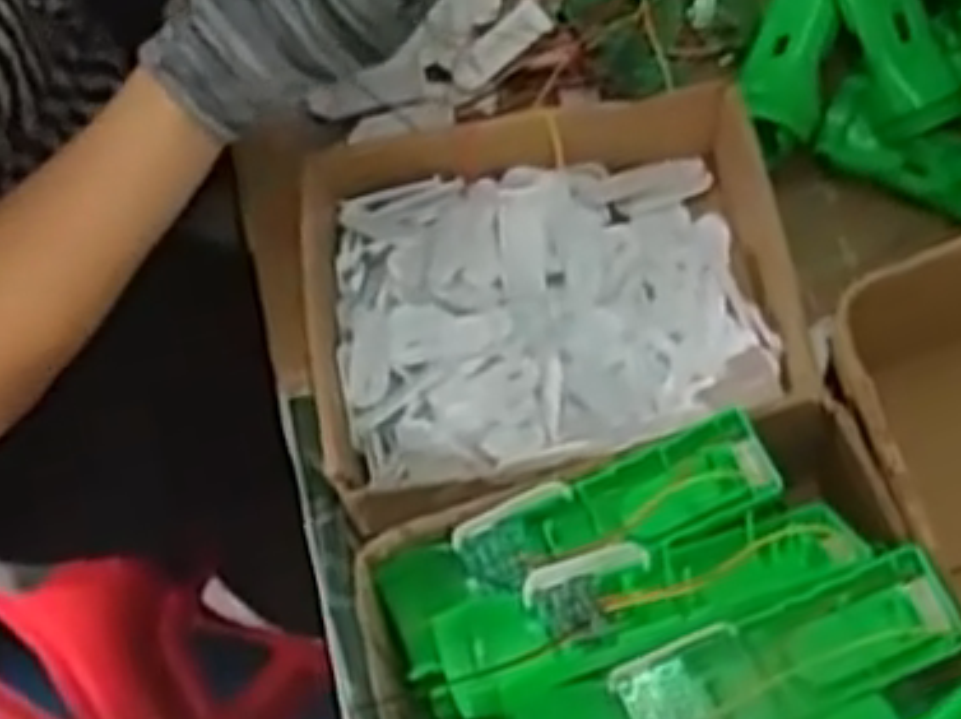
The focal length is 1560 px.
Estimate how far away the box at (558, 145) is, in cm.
72.4
